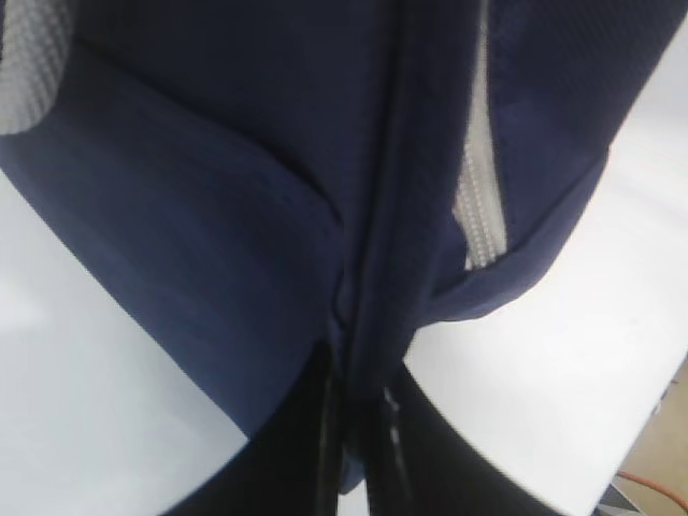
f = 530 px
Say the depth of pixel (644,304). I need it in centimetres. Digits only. 26
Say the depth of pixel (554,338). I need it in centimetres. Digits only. 25
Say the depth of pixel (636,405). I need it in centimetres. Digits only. 24
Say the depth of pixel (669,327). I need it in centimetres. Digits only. 26
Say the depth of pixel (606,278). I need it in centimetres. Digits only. 27
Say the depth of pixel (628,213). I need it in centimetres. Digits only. 28
